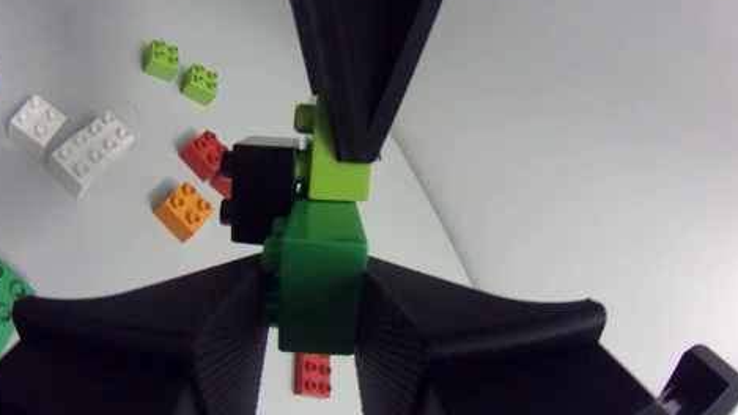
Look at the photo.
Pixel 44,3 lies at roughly 0.181 m from the camera.
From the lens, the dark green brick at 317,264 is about 0.078 m away.
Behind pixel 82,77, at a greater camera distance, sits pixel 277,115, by 0.217 m.
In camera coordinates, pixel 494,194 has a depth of 0.681 m.
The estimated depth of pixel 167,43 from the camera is 0.308 m.
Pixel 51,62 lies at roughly 0.180 m from the camera.
